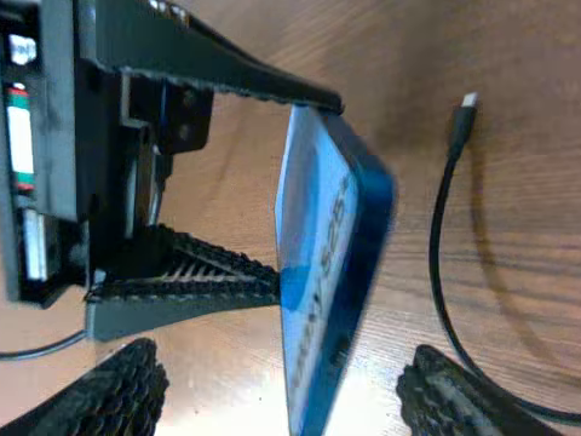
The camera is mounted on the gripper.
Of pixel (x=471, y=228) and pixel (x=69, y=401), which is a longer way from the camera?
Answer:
Pixel (x=471, y=228)
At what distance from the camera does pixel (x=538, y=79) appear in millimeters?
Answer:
Approximately 172 millimeters
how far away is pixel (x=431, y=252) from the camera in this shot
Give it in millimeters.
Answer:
Approximately 199 millimeters
